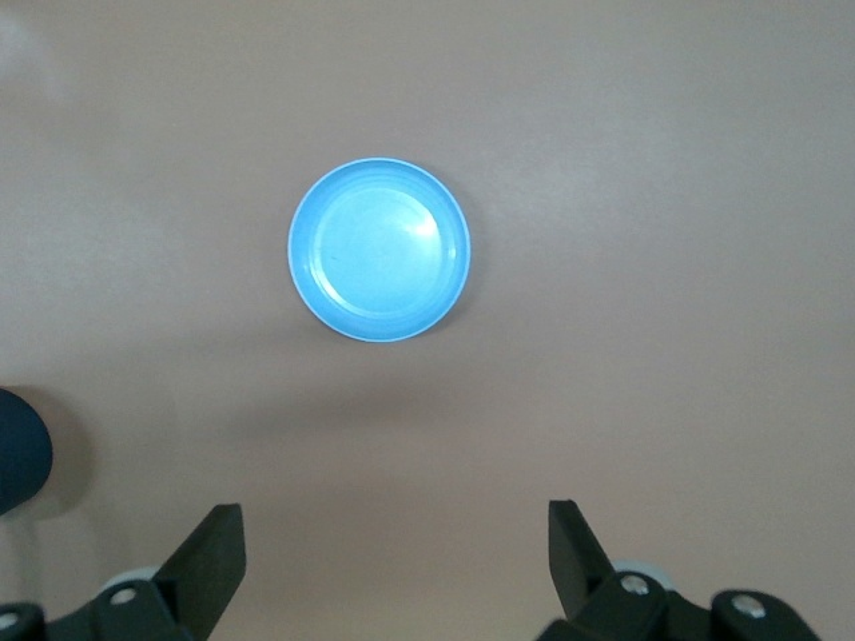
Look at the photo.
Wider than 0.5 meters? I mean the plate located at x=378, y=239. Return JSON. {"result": false}
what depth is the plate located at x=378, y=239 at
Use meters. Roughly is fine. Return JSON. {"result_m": 0.57}
